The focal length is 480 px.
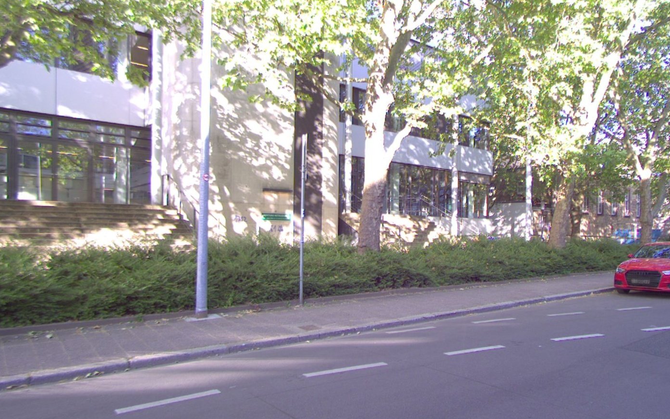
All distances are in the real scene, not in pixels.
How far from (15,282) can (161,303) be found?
1.99 meters

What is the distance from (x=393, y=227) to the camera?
21063 millimetres

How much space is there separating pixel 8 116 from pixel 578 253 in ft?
67.7

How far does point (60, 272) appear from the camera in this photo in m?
8.20

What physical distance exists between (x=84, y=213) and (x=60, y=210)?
60 cm

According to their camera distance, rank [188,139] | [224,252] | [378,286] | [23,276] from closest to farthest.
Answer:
[23,276], [224,252], [378,286], [188,139]

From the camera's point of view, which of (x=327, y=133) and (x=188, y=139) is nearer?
(x=188, y=139)

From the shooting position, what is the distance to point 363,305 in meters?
9.29

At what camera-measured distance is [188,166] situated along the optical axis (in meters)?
17.0

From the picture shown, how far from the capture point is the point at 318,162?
1946cm

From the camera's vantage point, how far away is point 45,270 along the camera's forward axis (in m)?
7.84

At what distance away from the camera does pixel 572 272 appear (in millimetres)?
15714

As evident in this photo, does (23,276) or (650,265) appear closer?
(23,276)

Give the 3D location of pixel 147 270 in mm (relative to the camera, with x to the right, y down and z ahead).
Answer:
(-3251, 1033, 8499)

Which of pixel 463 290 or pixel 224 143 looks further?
pixel 224 143

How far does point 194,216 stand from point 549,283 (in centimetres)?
1066

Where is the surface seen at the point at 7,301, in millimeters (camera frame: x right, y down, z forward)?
(-4450, 1211, 6783)

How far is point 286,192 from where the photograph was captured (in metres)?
18.6

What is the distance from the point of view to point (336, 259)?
10.6 meters

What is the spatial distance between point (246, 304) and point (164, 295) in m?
1.42

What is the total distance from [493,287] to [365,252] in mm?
3755

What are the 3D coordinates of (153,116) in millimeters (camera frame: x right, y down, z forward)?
(-6109, -3014, 16798)

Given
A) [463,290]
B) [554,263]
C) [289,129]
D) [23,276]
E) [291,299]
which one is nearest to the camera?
[23,276]
